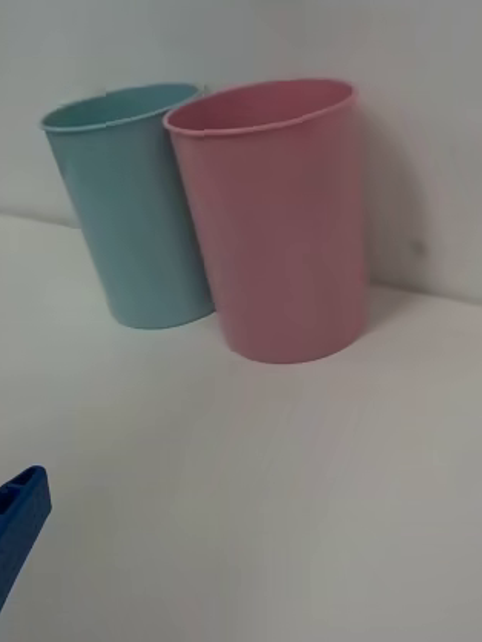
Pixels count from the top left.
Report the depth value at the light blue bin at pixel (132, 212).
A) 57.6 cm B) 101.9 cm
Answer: A)
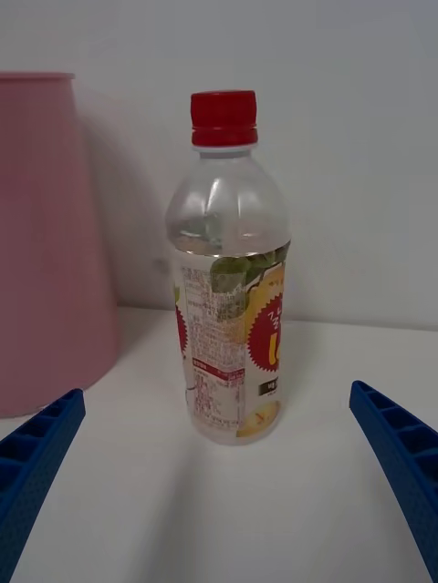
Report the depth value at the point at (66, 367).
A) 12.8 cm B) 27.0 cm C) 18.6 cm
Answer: B)
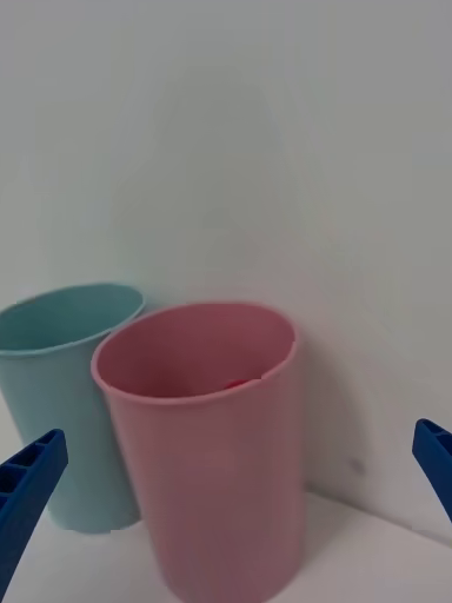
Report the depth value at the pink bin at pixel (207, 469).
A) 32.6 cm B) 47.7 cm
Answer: A)
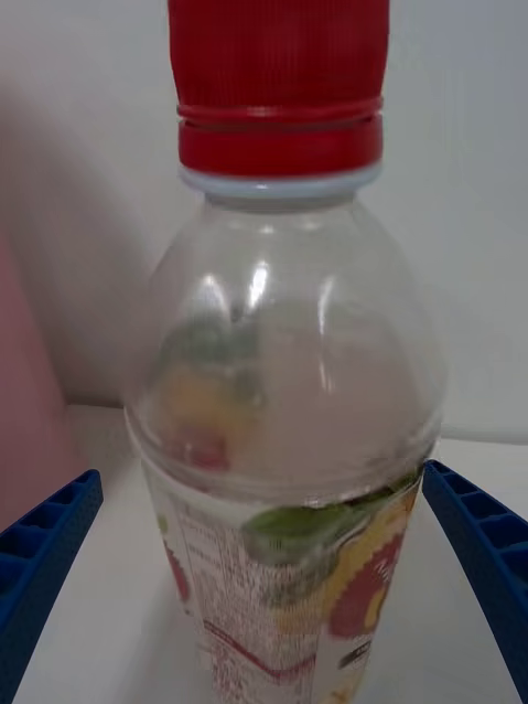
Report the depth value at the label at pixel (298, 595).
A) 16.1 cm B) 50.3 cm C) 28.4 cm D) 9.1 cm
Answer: D)
